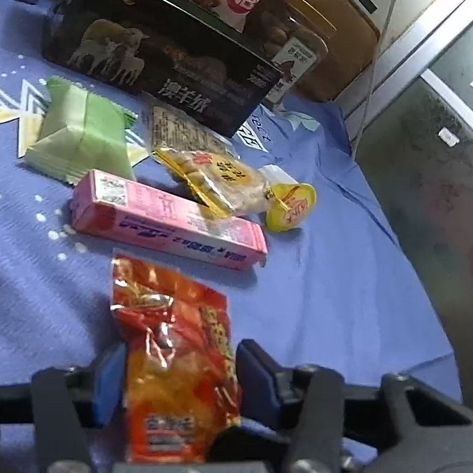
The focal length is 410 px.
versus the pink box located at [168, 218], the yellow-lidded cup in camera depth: farther
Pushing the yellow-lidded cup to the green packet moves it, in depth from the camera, closer
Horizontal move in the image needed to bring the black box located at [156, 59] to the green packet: left.
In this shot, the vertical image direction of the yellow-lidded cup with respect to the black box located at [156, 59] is down.
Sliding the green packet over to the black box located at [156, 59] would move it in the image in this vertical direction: up.
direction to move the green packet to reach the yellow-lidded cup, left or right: right
